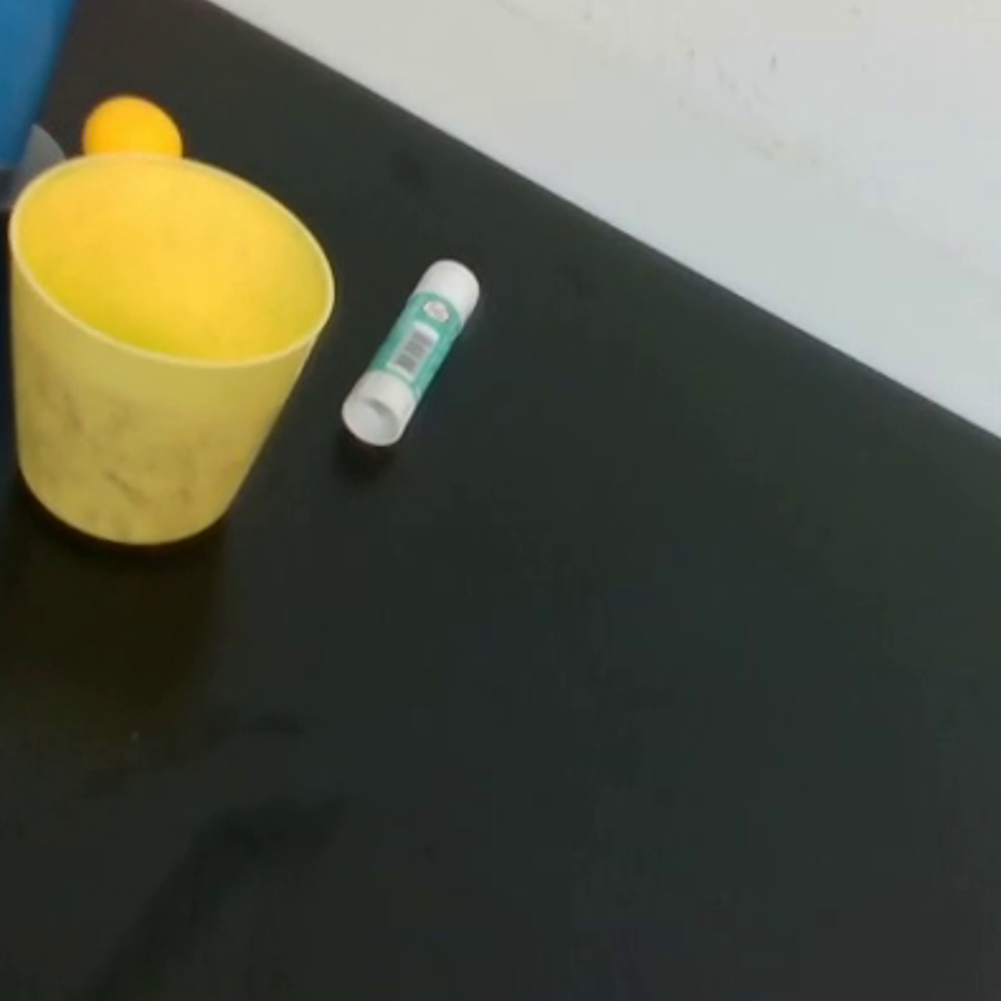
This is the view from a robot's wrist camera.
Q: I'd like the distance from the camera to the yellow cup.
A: Relative to the camera, the yellow cup sits at a depth of 44.0 cm.
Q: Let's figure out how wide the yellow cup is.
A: To grasp the yellow cup, the gripper must open about 7.2 cm.
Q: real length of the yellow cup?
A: Along its longest axis, the yellow cup measures 10.6 cm.
